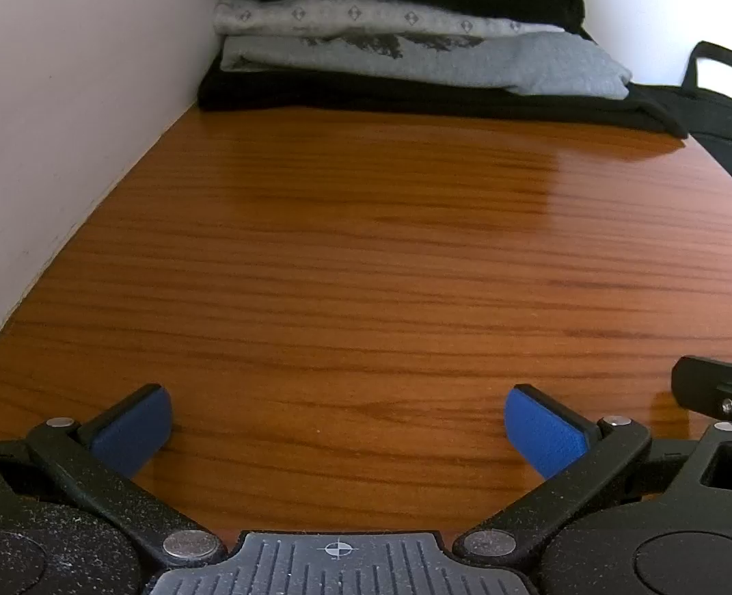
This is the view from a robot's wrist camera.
the spot at (672, 356) → the spot at (405, 31) length (millimeters): 315
depth at the spot at (713, 456) (millimeters): 75
measured depth of the spot at (672, 356) (millimeters): 184
depth of the spot at (489, 306) (millimeters): 203
dist the spot at (489, 306) to the spot at (713, 456) (millimeters): 131
the spot at (68, 399) or the spot at (418, 258) farther away: spot at (418, 258)
viewer distance to the spot at (405, 31) (millimeters): 373
3D dist the spot at (418, 258) to the spot at (68, 399) (millimeters): 151
